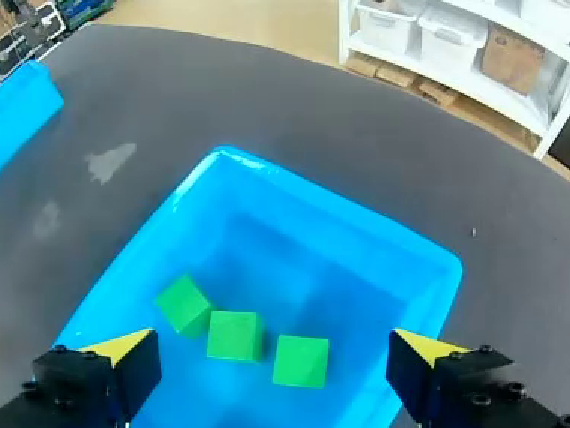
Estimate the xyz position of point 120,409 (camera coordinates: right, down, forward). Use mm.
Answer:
(-49, 57, 72)

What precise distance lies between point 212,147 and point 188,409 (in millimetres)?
237

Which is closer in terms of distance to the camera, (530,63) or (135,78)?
(135,78)

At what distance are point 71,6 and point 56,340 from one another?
13.076 ft

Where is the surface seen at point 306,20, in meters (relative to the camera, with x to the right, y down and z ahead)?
(0.143, -1.286, 1.822)

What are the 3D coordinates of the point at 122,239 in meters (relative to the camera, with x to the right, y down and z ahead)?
(-0.150, 0.023, 0.265)

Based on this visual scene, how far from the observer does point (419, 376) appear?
81 millimetres

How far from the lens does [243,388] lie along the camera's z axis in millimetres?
187

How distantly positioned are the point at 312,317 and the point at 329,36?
73.95 inches

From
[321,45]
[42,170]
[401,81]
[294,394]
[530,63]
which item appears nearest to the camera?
[294,394]

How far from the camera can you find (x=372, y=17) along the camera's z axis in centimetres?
120.1

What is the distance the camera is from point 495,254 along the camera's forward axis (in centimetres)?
21.9

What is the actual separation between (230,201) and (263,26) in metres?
2.011

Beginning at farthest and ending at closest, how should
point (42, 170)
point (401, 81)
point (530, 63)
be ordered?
point (401, 81) > point (530, 63) > point (42, 170)

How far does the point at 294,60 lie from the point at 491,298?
34.4cm

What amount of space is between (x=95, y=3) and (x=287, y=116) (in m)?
4.003

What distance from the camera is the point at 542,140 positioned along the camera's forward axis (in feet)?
3.416

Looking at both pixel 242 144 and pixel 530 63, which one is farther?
pixel 530 63

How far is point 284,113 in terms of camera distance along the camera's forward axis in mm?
321

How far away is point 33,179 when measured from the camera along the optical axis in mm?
330

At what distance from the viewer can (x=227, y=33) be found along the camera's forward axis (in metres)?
1.831

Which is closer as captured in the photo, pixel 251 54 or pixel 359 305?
pixel 359 305

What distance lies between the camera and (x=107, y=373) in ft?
0.224
